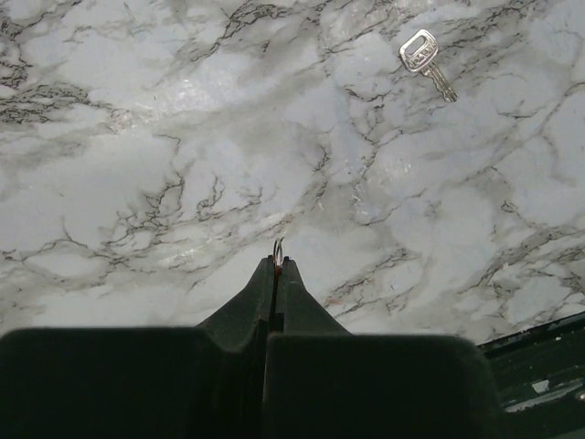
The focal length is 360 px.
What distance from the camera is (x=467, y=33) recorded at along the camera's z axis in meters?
0.235

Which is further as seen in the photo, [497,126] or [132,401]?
[497,126]

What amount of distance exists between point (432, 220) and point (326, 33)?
15.6cm

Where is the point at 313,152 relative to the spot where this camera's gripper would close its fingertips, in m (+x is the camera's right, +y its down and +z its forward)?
(0.020, -0.069, 0.104)

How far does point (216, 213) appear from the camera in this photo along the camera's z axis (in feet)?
0.860

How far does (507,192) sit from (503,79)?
84 mm

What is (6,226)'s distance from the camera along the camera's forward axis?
0.831ft

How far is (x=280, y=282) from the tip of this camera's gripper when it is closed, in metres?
0.032

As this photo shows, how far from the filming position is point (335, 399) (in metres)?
0.030

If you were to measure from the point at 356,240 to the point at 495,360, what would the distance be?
18.9 cm

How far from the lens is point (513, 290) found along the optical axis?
12.02 inches

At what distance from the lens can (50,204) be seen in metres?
0.250

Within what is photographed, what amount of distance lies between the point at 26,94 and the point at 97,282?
13.7 cm

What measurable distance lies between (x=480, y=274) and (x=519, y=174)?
3.40 inches

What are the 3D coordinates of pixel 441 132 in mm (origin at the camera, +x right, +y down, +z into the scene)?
(105, -66, 255)

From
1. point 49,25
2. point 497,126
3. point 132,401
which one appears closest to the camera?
point 132,401

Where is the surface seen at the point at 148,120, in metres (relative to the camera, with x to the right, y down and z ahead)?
(-0.098, -0.069, 0.237)

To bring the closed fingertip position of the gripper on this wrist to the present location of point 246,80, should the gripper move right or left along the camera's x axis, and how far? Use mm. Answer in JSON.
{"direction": "left", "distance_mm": 26}

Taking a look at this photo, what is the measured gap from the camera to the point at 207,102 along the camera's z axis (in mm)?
236

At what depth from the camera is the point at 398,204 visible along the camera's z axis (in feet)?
0.888

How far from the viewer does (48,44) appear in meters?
0.218

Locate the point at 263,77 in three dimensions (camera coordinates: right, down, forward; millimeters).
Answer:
(-21, -96, 234)

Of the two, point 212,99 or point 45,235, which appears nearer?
point 212,99

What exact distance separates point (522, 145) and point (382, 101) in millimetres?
113

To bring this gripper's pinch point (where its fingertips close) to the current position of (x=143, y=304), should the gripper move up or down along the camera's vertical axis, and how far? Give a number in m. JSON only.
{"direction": "down", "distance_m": 0.045}

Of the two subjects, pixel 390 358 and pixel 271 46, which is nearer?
pixel 390 358

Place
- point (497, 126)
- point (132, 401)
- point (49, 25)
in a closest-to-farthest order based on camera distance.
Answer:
point (132, 401)
point (49, 25)
point (497, 126)
